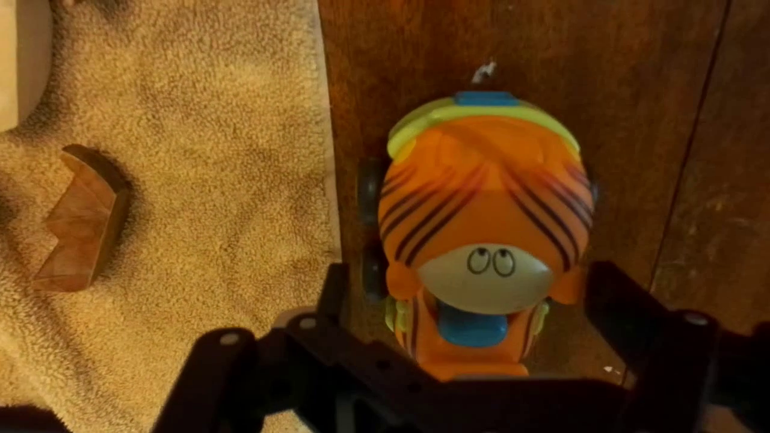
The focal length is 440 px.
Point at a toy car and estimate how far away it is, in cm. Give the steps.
Pixel: (477, 203)
Edge pixels: (380, 239), (589, 229)
Span in pixels = √((589 − 380)² + (239 − 229)²) = 209 px
Actual span ≈ 7.2 cm
Distance from the camera = focal length × actual span ÷ span in pixels = 440 × 7.2 ÷ 209 = 15.2 cm
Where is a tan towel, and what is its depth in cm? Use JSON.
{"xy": [188, 85], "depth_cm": 17.6}
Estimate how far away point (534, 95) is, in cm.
18.0
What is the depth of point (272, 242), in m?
0.217
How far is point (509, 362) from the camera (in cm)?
16.5
